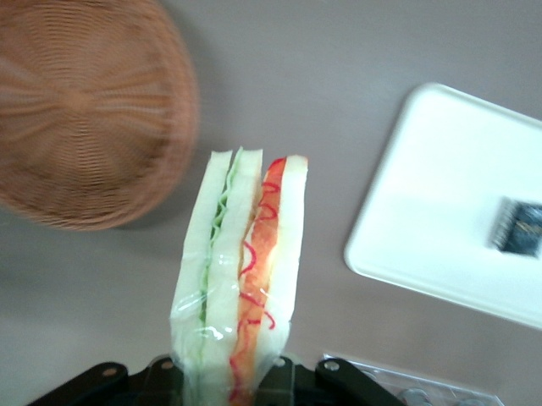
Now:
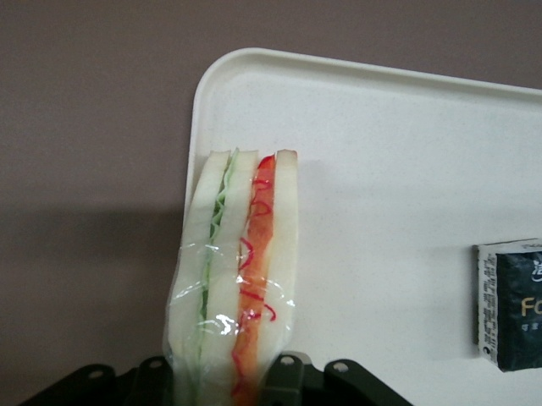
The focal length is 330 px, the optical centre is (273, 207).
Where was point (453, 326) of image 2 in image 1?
[485, 233]
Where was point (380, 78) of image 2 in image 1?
[494, 108]
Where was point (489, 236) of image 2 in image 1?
[517, 195]
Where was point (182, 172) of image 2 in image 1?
[388, 133]
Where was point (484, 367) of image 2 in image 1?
[492, 255]
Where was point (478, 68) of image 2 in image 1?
out of view
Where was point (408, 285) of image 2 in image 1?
[471, 209]
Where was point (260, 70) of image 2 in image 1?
[439, 92]
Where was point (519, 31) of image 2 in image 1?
out of view
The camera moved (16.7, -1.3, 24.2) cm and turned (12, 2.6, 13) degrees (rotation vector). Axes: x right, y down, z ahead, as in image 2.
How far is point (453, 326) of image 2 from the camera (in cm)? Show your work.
Same point in image 1: (485, 233)
Lens distortion: small
Corrected for the turn = (485, 233) rotated by (-12, -2.6, -13) degrees = (477, 255)
Disparity in y = 255 - 326 = -71 px
Pixels from centre = 255 - 207 = 48 px
Depth = (focal length × move down - pixels from centre × move ahead) / disparity = (330 × (-1.3) - 48 × 24.2) / (-71) = (-429 - 1161.6) / (-71) = -1590.6 / (-71) = 22.4 cm
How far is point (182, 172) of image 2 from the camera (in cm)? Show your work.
Same point in image 1: (388, 133)
Lens distortion: small
Corrected for the turn = (388, 133) rotated by (-12, -2.6, -13) degrees = (357, 182)
Disparity in x = 357 - 182 = 175 px
Pixels from centre = 357 - 273 = 84 px
Depth = (focal length × move right - pixels from centre × move ahead) / disparity = (330 × 16.7 - 84 × 24.2) / 175 = (5511 - 2032.8) / 175 = 3478.2 / 175 = 19.9 cm
